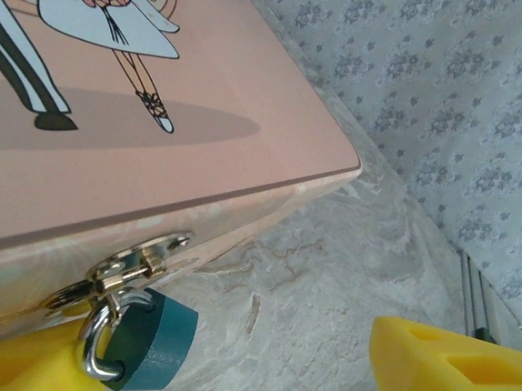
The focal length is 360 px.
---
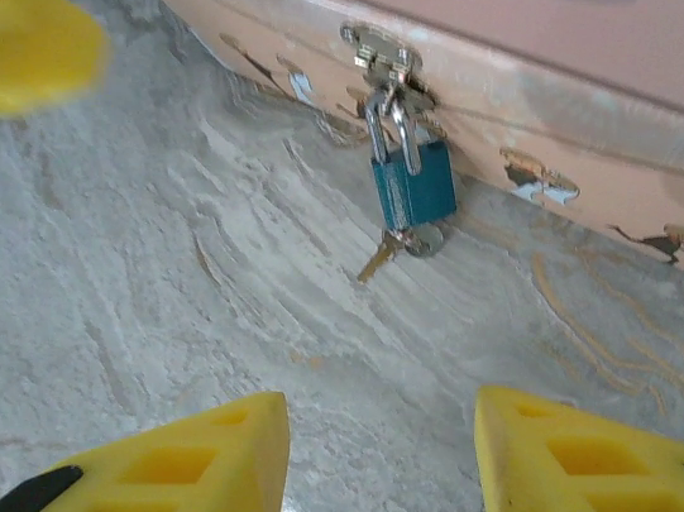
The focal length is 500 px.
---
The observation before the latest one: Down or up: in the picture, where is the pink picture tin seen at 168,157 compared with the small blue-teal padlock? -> up
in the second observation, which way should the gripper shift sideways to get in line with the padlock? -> right
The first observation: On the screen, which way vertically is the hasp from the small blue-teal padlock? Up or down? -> up
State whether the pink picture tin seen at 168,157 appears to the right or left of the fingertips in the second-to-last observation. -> left
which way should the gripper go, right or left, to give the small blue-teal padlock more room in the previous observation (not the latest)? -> right
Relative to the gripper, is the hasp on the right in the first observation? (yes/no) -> no
